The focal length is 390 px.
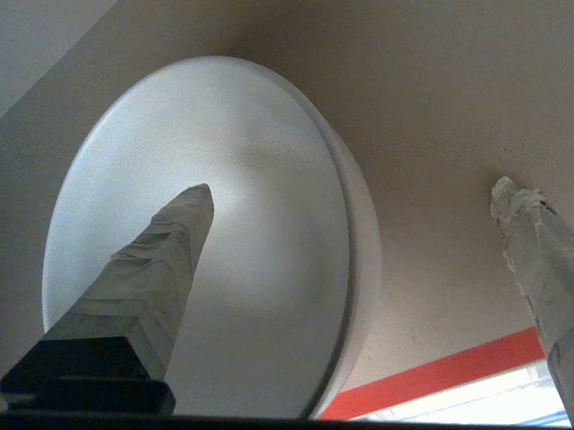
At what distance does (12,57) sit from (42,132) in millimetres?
53

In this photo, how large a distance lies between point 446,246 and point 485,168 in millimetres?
33

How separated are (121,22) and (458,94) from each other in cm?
22.5

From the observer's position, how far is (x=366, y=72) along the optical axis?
16.9 cm

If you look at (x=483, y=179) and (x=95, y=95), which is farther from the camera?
(x=95, y=95)

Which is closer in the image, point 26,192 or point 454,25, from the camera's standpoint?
point 454,25

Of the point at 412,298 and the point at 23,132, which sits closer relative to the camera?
the point at 412,298

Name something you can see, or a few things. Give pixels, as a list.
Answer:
- dish [264,149]

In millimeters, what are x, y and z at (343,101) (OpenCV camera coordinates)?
(26, -52, 174)

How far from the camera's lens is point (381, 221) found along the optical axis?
0.518ft

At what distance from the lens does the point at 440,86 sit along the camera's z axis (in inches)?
5.91

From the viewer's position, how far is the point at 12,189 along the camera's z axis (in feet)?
1.038

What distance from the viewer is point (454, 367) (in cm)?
13.5

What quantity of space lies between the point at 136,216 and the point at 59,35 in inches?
7.57

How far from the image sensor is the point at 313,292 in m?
0.155

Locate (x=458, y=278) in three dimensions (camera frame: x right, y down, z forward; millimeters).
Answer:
(64, 24, 139)

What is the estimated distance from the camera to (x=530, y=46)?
0.435 feet

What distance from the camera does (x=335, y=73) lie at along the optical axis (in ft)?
0.584
